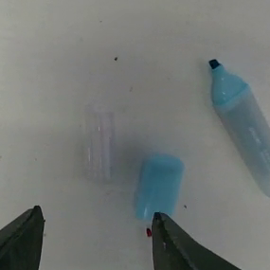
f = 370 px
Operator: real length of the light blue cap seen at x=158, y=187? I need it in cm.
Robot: I'd put the light blue cap seen at x=158, y=187 at 4.0 centimeters.
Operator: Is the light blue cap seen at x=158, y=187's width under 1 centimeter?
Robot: No
